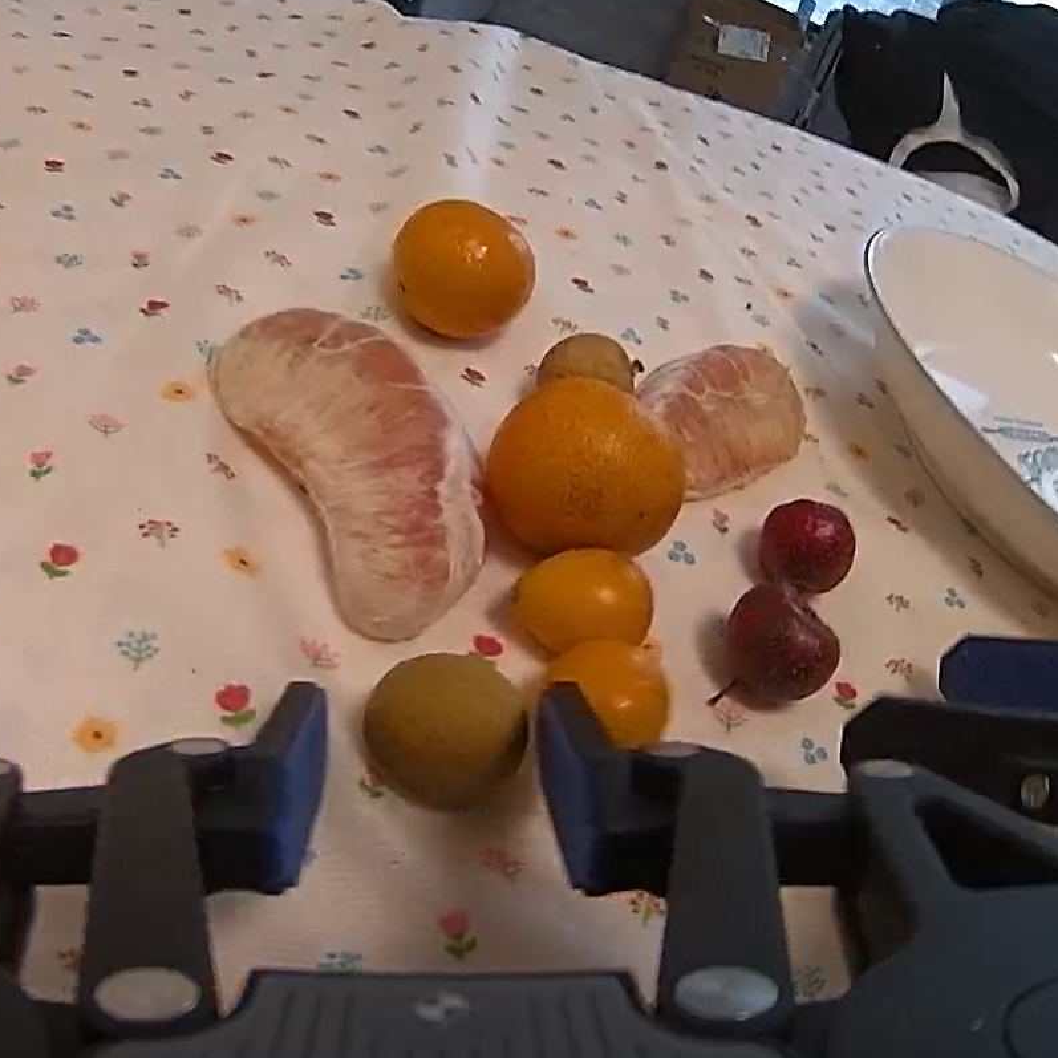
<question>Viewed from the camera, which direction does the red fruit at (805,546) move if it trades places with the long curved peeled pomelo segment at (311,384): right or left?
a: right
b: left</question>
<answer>b</answer>
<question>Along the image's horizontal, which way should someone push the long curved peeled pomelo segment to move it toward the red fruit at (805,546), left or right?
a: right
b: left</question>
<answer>a</answer>
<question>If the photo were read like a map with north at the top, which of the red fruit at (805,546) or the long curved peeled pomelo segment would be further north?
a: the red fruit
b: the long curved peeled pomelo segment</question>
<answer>b</answer>
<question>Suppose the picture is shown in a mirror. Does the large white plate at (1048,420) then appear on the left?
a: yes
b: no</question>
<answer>a</answer>
